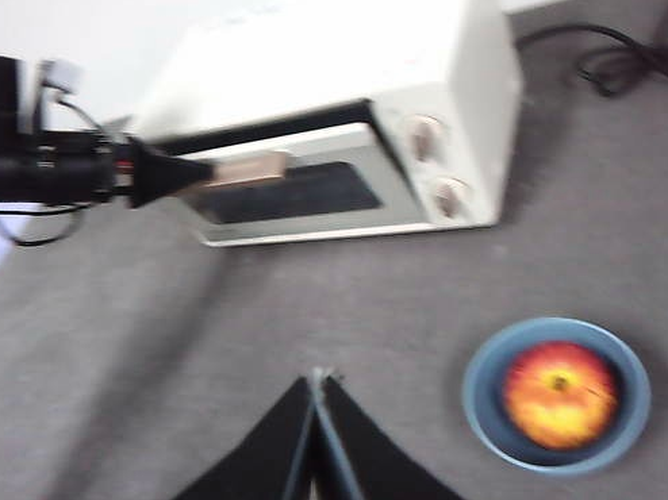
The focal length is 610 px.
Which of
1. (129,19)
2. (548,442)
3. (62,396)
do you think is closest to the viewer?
(548,442)

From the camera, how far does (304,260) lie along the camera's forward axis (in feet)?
2.323

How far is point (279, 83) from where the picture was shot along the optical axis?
57.0cm

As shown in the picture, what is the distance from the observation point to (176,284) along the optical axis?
781mm

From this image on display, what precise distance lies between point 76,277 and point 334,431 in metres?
0.877

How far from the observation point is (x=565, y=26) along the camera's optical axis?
2.320 ft

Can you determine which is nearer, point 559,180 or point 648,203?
point 648,203

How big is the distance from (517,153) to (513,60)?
97 mm

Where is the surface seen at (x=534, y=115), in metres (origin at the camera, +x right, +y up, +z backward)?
(0.225, 0.151, -0.699)

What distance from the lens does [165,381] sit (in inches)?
26.76

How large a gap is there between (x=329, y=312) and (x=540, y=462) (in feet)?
0.892

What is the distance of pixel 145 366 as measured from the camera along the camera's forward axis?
70.8cm

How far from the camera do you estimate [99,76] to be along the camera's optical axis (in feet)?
3.619

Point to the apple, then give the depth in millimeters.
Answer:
(556, 395), 431 millimeters

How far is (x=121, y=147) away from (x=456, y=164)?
287 millimetres

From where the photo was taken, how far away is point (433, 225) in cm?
61.5

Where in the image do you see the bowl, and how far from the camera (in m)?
(482, 403), 0.469 m

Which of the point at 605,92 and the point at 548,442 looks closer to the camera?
the point at 548,442

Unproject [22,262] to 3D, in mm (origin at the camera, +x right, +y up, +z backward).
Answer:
(-509, -21, -987)
